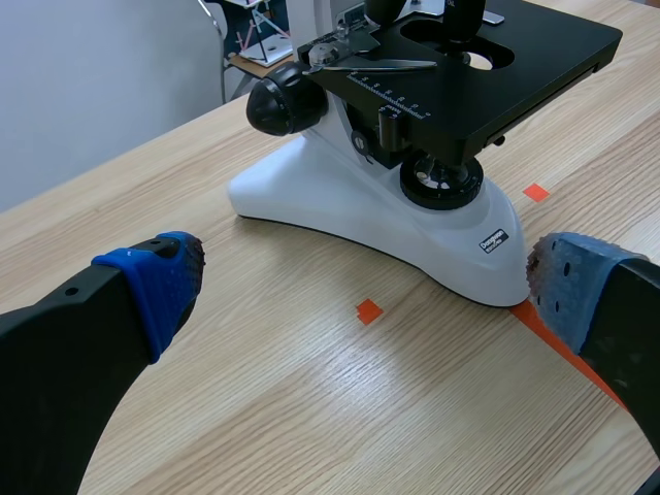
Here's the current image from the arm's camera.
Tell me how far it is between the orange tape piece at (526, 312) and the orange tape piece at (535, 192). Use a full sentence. The distance of the orange tape piece at (526, 312) from the orange tape piece at (535, 192) is about 144 millimetres.
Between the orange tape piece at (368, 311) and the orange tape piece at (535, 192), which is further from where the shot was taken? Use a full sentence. Between the orange tape piece at (368, 311) and the orange tape piece at (535, 192), the one that lies farther from the camera is the orange tape piece at (535, 192).
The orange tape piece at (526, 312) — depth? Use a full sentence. The distance between the lens and the orange tape piece at (526, 312) is 329 millimetres.
